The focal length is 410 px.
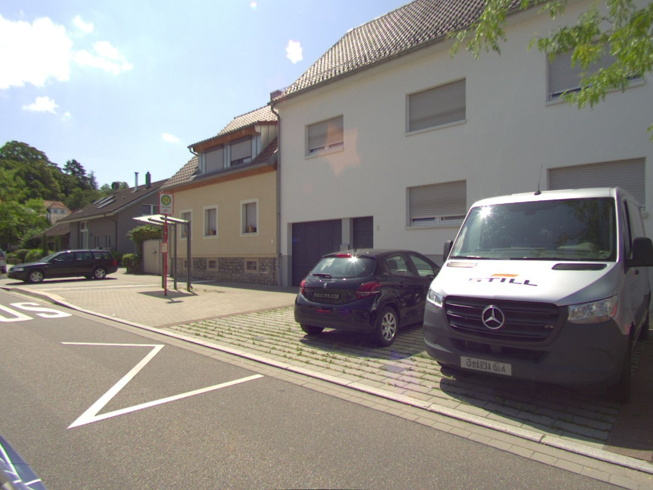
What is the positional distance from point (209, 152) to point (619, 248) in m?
19.4

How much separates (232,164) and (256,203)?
223 cm

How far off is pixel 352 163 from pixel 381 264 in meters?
8.60

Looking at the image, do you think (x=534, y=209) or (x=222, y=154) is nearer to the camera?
(x=534, y=209)

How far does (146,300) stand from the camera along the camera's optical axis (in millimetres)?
10040

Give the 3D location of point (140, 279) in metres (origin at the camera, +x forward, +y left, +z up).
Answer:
(15.46, 7.13, -1.29)

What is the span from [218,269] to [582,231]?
55.0 ft

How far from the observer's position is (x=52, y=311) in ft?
28.6

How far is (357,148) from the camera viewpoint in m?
14.1

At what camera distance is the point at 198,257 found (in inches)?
816

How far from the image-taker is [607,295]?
378 cm

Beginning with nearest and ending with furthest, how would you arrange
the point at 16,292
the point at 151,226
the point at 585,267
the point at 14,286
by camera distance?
1. the point at 585,267
2. the point at 16,292
3. the point at 14,286
4. the point at 151,226

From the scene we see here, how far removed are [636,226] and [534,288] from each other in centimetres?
234

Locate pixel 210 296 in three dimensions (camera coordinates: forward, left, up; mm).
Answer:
(10780, 3086, -1326)

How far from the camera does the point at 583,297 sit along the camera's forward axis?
378 centimetres

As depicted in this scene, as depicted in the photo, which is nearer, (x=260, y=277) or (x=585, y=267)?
(x=585, y=267)

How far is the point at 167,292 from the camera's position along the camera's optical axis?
11.9m

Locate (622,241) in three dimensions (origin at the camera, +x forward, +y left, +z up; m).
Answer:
(4.05, -2.92, 0.04)

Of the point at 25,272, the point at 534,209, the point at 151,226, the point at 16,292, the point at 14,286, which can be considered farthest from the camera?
the point at 151,226

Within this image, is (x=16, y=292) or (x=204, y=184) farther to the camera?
(x=204, y=184)

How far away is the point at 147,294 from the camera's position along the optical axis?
1139 cm

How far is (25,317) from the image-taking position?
7764 millimetres

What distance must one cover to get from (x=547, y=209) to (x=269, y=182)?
12.6 m
